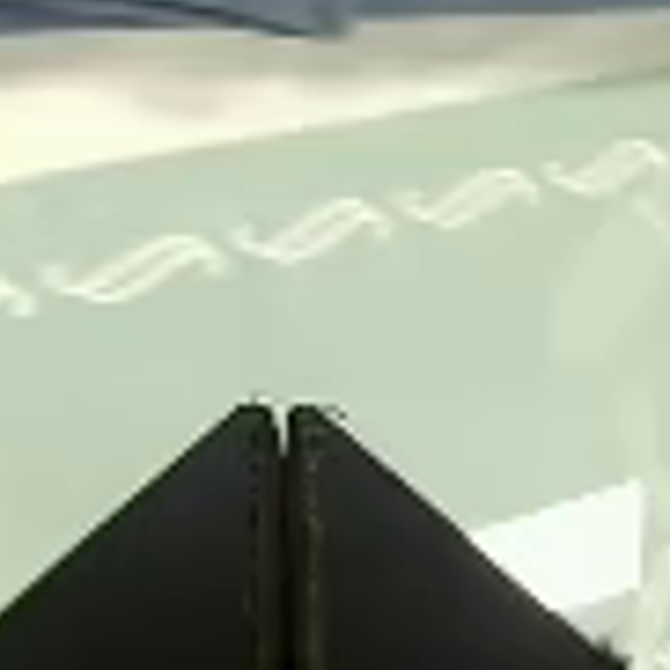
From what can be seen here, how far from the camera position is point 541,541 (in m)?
0.363

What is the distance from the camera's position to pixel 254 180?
29.8 centimetres

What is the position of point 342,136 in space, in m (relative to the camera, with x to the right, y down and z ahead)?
(0.001, -0.035, 0.307)

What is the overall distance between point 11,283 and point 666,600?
18.1cm

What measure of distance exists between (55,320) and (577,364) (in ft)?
0.393

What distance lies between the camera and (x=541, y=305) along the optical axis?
1.136 ft

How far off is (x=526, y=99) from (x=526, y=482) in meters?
0.078

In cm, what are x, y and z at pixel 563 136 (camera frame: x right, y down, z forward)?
(4.4, -3.8, 33.8)

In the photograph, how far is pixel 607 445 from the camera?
0.368 metres

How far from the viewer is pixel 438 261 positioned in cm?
32.7

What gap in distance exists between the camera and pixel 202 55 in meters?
0.285

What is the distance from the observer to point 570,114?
33.8 cm

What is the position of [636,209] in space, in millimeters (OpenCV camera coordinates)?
(61, -25, 356)

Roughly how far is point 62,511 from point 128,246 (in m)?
0.045

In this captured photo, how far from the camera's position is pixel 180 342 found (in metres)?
0.298

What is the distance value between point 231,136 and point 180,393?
0.146 feet

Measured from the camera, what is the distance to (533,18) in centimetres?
32.6

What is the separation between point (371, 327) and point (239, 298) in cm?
3.0
